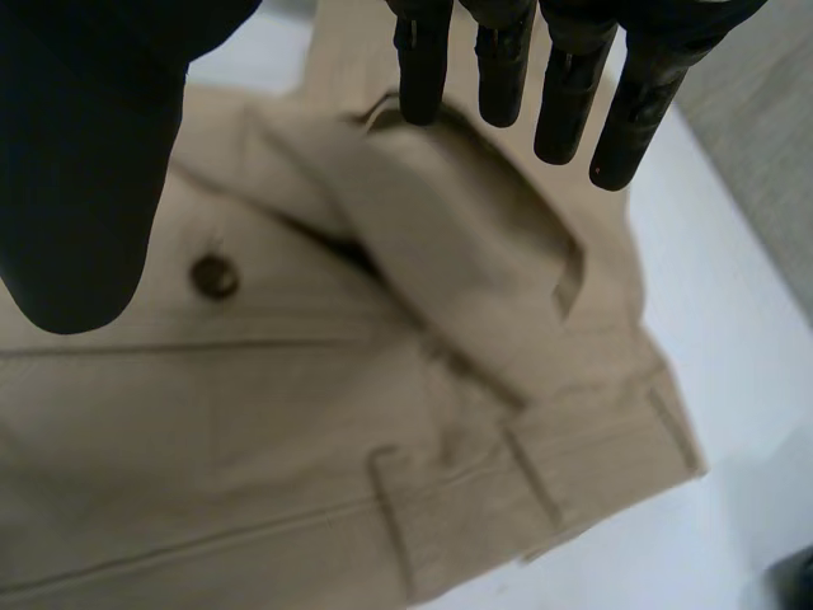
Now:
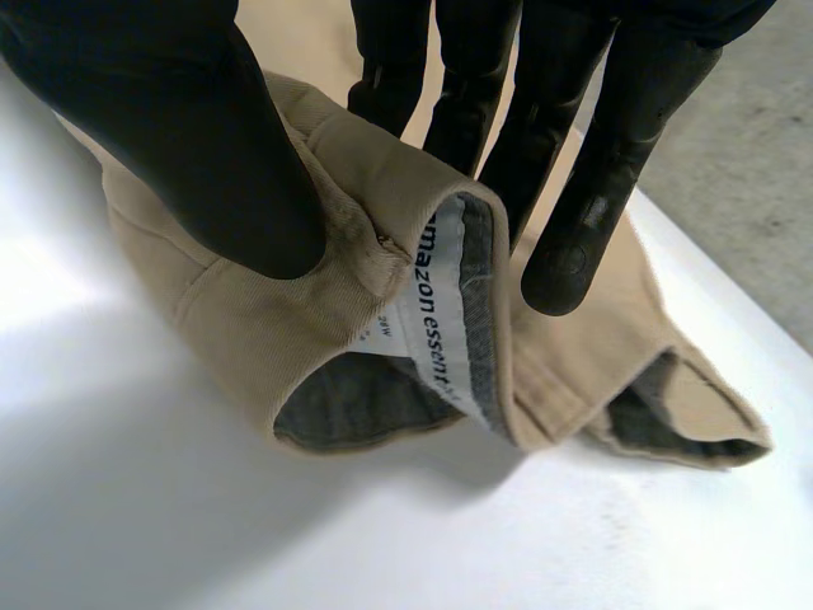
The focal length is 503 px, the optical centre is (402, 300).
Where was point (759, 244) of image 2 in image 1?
out of view
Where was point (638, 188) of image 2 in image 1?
[708, 161]
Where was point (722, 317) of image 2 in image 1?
[731, 308]
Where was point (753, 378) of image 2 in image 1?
[729, 370]
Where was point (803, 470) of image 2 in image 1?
[729, 456]
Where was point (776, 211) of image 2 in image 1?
out of view
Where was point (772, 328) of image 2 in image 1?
[799, 329]
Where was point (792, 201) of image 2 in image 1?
out of view
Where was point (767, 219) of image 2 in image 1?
out of view
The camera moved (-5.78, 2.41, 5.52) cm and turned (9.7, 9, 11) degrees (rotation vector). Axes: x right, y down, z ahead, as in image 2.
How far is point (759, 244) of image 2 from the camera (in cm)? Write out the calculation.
Same point in image 1: out of view, so can't triangulate
Depth by eye ≈ 61.2 cm
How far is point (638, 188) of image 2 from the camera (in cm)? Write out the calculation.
Same point in image 1: (708, 161)
Lens distortion: small
Corrected for the turn = (708, 161) rotated by (-9.7, -9, -11) degrees = (580, 213)
Parallax in x = 580 - 638 = -58 px
Pixels from centre = 580 - 402 = 178 px
Depth = (focal length * move right - pixels from centre * move ahead) / parallax = (503 * (-5.78) - 178 * 5.52) / (-58) = (-2907.34 - 982.56) / (-58) = -3889.9 / (-58) = 67.1 cm
